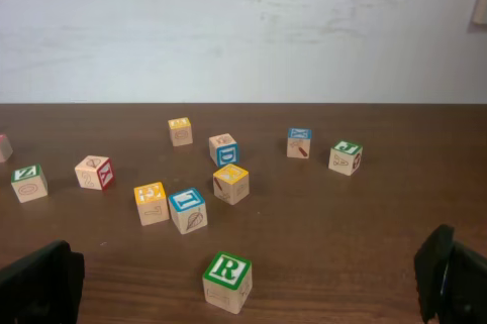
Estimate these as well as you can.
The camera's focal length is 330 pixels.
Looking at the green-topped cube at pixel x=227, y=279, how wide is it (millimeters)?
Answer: approx. 38 mm
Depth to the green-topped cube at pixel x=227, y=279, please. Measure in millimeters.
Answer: approx. 252 mm
